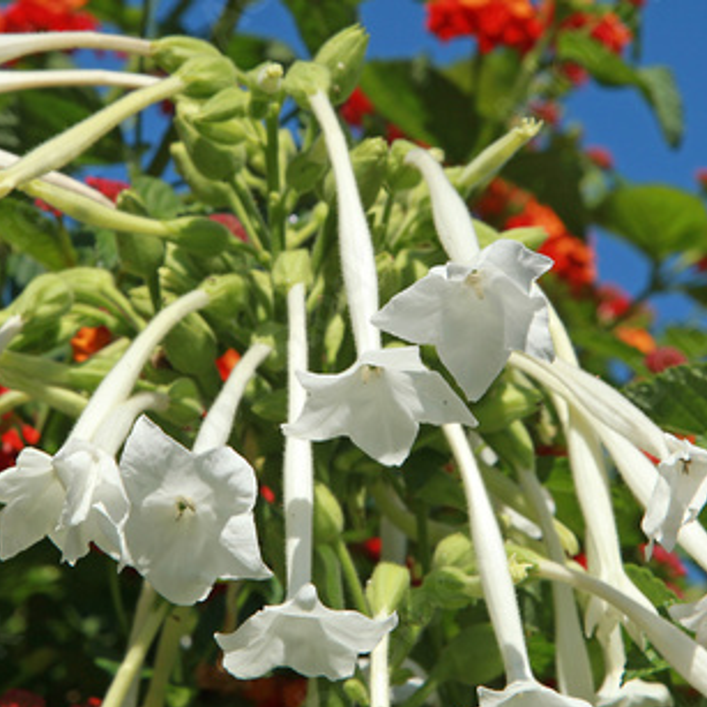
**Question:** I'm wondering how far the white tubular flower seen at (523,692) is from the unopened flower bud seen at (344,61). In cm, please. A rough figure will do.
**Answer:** 18 cm

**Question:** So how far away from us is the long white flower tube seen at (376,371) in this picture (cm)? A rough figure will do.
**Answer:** 43 cm

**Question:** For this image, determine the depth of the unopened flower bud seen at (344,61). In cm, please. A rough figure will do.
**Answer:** 52 cm

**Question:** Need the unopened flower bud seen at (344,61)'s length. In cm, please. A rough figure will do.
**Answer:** 2 cm

